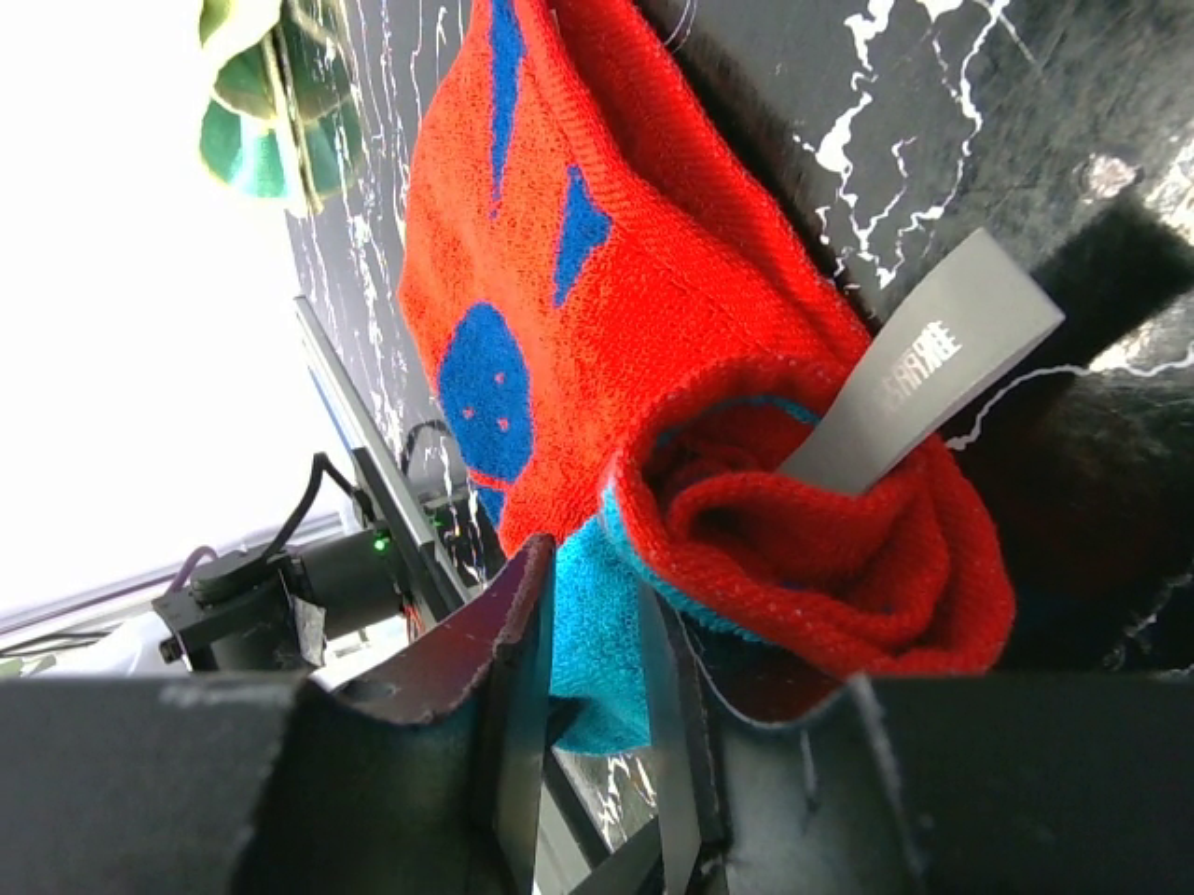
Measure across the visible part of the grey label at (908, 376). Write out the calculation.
Physical size ≈ 1.3 cm
Opposite edges: (874, 339), (948, 419)
Size in the image = √((948 - 874)² + (419 - 339)²) = 109 px
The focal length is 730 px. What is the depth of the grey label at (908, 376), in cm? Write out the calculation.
Depth = focal length × physical size / size in the image = 730 × 1.3 / 109 = 8.7 cm
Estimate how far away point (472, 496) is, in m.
0.323
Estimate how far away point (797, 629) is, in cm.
8.6
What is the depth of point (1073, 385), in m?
0.083
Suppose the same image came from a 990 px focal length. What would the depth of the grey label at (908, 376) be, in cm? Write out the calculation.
Depth = focal length × physical size / size in the image = 990 × 1.3 / 109 = 11.8 cm
